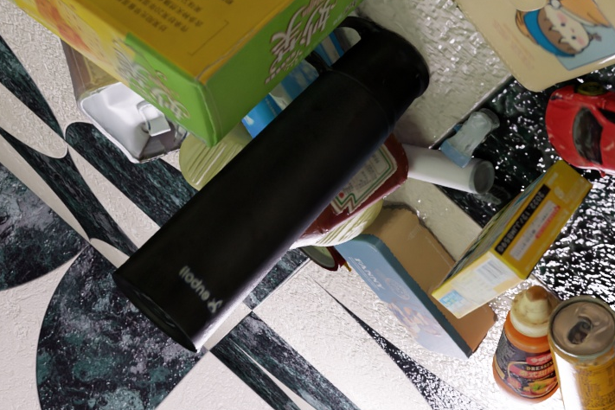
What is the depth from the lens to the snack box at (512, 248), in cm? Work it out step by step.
Edge pixels: (573, 168), (456, 316)
Actual size parallel to the image plane ≈ 13.6 cm
Apparent size = √((573 − 456)² + (316 − 168)²) = 189 px
Focal length ≈ 790 px
Distance from the camera = focal length × actual size ÷ apparent size = 790 × 13.6 ÷ 189 = 56.8 cm
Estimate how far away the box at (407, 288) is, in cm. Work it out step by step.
Edge pixels: (370, 224), (477, 348)
Actual size parallel to the image plane ≈ 16.1 cm
Apparent size = √((477 − 370)² + (348 − 224)²) = 164 px
Distance from the camera = focal length × actual size ÷ apparent size = 790 × 16.1 ÷ 164 = 77.6 cm
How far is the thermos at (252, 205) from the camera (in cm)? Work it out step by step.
Edge pixels: (405, 38), (150, 318)
Actual size parallel to the image plane ≈ 24.6 cm
Apparent size = √((405 − 150)² + (318 − 38)²) = 379 px
Distance from the camera = focal length × actual size ÷ apparent size = 790 × 24.6 ÷ 379 = 51.3 cm
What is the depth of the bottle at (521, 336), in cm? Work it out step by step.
Edge pixels: (533, 285), (533, 402)
Actual size parallel to the image plane ≈ 10.4 cm
Apparent size = 402 − 285 = 117 px
Distance from the camera = focal length × actual size ÷ apparent size = 790 × 10.4 ÷ 117 = 70.2 cm
